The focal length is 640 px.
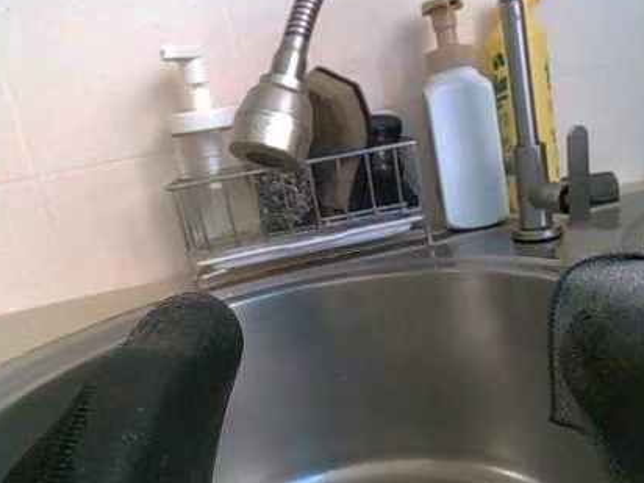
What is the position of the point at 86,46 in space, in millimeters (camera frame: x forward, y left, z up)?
(548, 196, 163)

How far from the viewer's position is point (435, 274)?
1.554 feet

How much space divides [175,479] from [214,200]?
473mm

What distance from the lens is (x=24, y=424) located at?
0.376 metres

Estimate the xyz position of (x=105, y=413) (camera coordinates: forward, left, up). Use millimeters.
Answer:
(67, 22, -18)

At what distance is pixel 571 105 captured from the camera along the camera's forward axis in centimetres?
59.6

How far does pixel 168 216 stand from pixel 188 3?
183 mm

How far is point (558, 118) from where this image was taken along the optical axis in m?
0.597

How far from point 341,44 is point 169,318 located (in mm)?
516

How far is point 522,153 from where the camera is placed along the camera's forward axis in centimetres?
48.4

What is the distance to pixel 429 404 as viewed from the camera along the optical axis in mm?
480

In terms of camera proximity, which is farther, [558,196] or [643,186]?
[643,186]

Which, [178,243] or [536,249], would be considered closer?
[536,249]

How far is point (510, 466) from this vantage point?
44.9cm

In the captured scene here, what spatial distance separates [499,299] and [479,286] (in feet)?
0.060

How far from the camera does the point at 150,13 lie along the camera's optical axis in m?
0.548

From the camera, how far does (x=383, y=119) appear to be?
1.833 ft

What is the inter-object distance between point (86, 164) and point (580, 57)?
461mm

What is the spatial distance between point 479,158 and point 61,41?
1.189ft

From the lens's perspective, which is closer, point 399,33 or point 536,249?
point 536,249

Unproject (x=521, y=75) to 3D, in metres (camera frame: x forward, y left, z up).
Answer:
(0.471, -0.150, 0.125)
